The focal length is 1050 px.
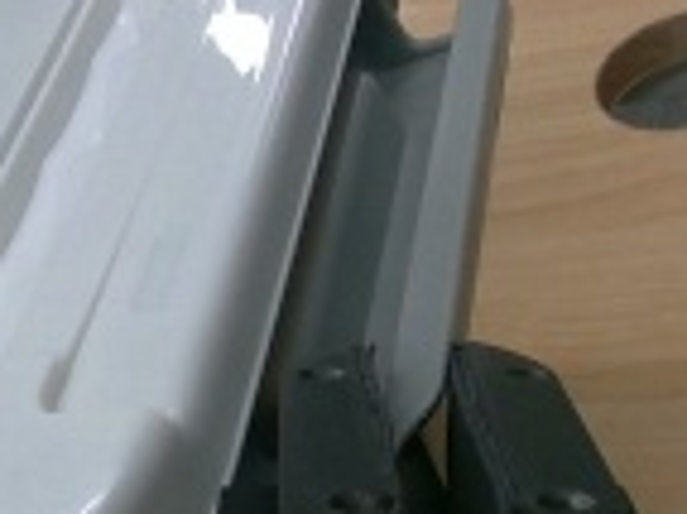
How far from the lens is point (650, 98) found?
12.11 inches

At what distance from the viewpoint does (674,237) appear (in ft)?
0.838

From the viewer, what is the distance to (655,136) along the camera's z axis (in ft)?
0.924

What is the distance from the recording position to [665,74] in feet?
1.028

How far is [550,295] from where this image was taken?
0.260 metres
